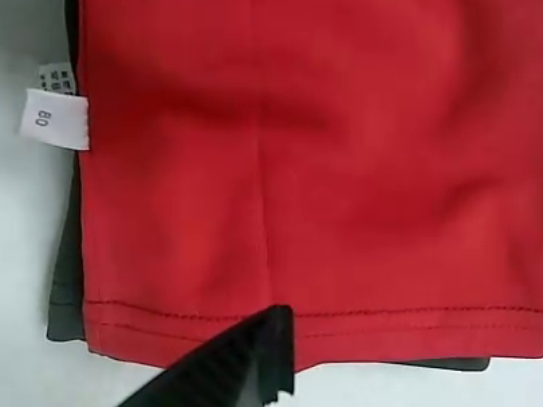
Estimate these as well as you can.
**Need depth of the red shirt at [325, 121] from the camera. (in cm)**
17.3 cm.

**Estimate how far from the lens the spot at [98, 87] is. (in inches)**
6.1 in.

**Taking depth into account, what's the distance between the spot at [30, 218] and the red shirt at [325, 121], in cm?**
9.8 cm.

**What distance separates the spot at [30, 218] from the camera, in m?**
0.197 m.

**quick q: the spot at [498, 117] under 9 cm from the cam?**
No.

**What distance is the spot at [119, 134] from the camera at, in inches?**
6.4 in.

